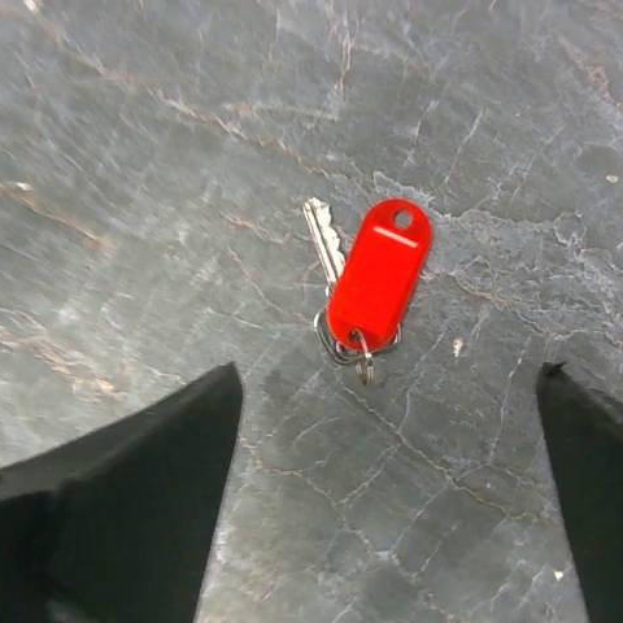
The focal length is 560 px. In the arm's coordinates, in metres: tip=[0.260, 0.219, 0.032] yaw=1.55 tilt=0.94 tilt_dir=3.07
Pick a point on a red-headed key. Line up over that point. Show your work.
Red-headed key: pixel (375, 279)
Going straight down, the gripper lands at: (383, 371)
Gap right in the image ≈ -0.003 m
Gap up in the image ≈ 0.028 m
Image right, in the arm's axes = (cos(yaw), sin(yaw)) = (cos(1.55), sin(1.55)) = (0.021, 1.000)
Image up, in the arm's axes = (-sin(yaw), cos(yaw)) = (-1.000, 0.021)
Move = gap right × image right + gap up × image up = -0.003 × (0.021, 1.000) + 0.028 × (-1.000, 0.021) = (-0.028, -0.002) m
Goal = tip + move = (0.260, 0.219) + (-0.028, -0.002) = (0.232, 0.217) m
Length of the move = √((-0.028)² + (-0.002)²) = 0.028 m
Lined up before the move (within 0.02 m)? 0.028 ≥ 0.02, so no
